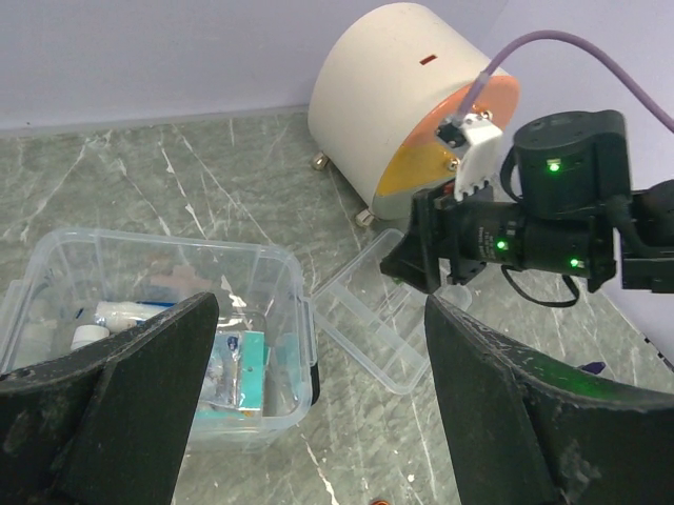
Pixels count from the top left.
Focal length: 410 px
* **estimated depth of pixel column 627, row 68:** 65.7 centimeters
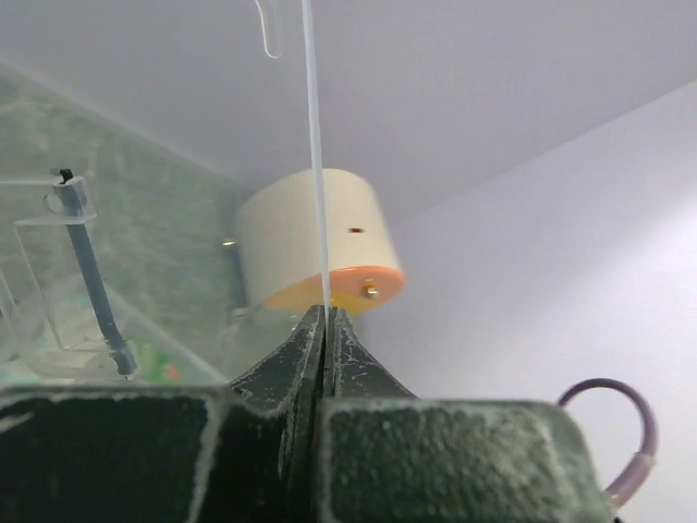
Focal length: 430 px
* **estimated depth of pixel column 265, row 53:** 58.1 centimeters
